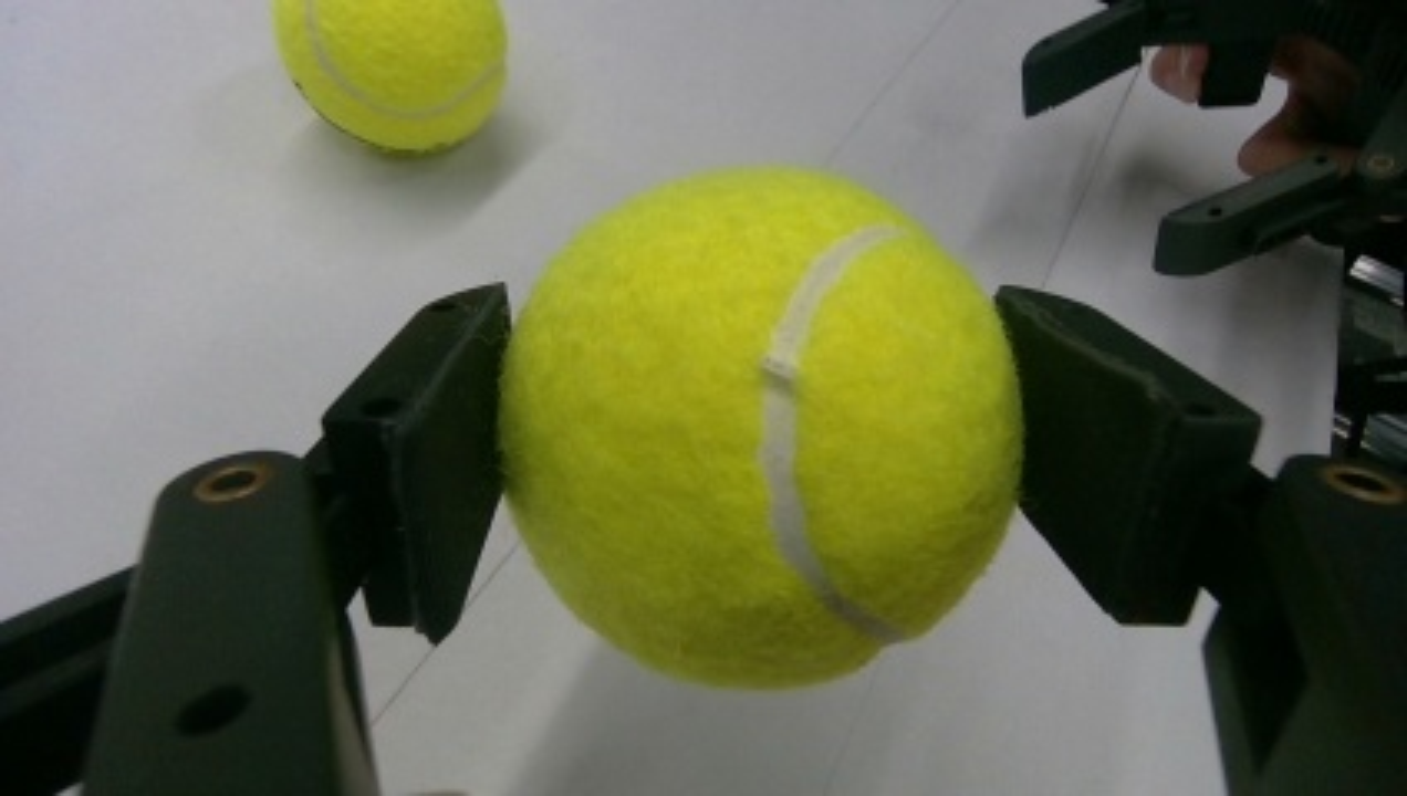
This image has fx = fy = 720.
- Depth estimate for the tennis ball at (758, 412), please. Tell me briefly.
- It's 7.7 cm away.
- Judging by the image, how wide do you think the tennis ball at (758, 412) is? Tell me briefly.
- The tennis ball at (758, 412): about 6.5 cm.
